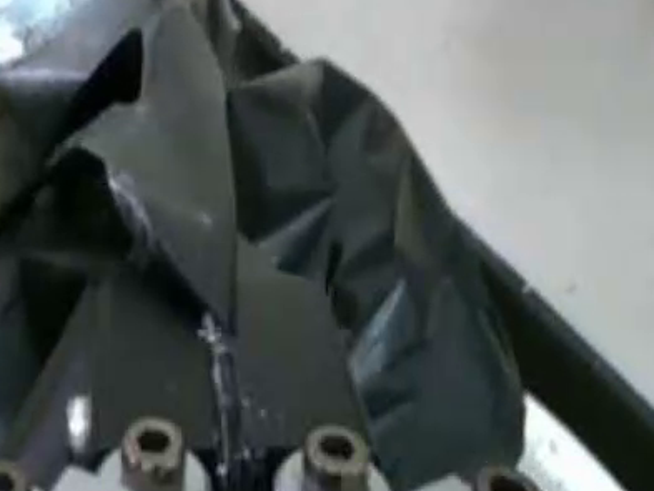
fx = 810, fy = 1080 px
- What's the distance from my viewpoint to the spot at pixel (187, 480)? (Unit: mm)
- 94 millimetres.
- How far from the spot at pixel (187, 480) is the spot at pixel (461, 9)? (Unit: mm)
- approx 444 millimetres
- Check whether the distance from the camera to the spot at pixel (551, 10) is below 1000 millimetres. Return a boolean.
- True
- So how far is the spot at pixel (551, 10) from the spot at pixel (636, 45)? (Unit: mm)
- It comes to 45 millimetres.
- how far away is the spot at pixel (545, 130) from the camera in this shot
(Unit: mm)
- The depth is 520 millimetres.
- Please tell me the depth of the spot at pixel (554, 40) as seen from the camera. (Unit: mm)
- Approximately 491 millimetres.
